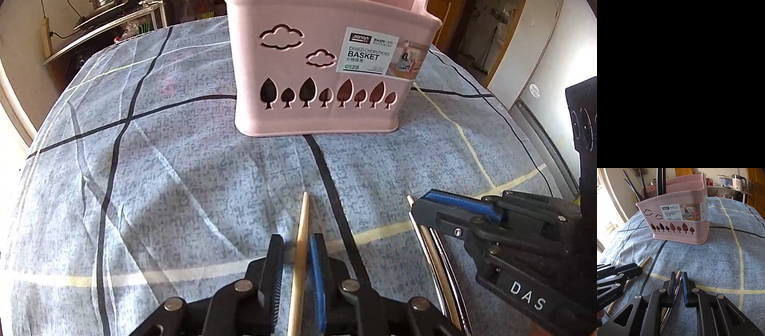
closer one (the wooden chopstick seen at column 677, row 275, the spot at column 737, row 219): the wooden chopstick seen at column 677, row 275
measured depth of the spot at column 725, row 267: 11.7 cm
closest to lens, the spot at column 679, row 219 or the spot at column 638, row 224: the spot at column 679, row 219
